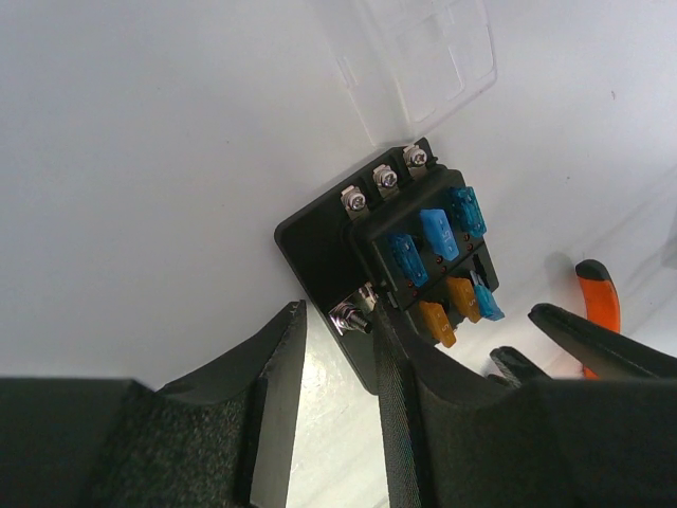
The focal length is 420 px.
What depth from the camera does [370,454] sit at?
187 millimetres

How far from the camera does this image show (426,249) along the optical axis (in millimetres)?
149

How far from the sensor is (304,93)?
138mm

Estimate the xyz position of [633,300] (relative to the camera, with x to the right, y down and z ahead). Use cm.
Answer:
(19.6, 2.9, 27.3)

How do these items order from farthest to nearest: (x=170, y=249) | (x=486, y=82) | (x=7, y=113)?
(x=486, y=82)
(x=170, y=249)
(x=7, y=113)

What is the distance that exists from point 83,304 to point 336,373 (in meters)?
0.10

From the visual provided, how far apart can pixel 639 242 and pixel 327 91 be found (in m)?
0.23

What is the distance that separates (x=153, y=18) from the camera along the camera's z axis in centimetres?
11.3

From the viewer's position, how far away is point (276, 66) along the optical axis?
131 millimetres

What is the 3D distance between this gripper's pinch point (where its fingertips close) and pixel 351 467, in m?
0.08

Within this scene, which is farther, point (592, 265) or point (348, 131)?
point (592, 265)

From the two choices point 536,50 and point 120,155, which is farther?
point 536,50

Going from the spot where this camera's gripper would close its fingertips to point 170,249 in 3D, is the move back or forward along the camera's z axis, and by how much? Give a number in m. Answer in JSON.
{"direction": "back", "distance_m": 0.022}

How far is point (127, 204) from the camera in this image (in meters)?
0.12

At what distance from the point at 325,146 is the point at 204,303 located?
67 millimetres

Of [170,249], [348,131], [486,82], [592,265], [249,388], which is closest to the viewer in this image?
[249,388]

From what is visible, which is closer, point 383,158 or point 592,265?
point 383,158

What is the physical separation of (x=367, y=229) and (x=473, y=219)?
0.04 m

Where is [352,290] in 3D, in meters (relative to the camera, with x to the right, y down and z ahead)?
(0.005, 0.013, 0.155)

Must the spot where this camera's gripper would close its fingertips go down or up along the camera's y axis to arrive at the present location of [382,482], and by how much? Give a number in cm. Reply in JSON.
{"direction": "down", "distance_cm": 8.9}

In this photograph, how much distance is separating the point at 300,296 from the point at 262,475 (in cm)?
8.5

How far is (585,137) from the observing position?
21.3 cm

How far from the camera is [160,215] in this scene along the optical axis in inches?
4.91

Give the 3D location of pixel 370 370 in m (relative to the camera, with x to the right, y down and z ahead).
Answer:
(0.013, 0.048, 0.172)

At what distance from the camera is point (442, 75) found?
6.39 inches

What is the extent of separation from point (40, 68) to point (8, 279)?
0.184 feet

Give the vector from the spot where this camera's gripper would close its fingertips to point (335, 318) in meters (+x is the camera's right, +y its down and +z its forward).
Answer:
(0.005, 0.005, 0.005)
